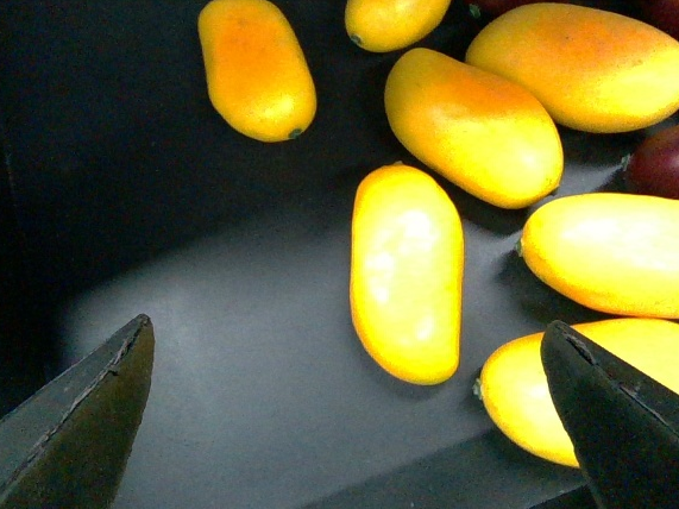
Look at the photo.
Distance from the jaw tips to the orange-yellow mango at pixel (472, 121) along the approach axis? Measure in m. 0.176
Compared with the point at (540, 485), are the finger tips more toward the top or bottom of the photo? top
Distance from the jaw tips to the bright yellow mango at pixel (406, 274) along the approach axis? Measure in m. 0.118
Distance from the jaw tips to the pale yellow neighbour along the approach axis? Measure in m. 0.111
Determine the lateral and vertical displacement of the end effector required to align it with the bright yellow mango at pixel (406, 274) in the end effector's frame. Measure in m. right 0.041, down 0.068
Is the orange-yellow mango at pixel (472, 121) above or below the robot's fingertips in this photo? above
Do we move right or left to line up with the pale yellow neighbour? right
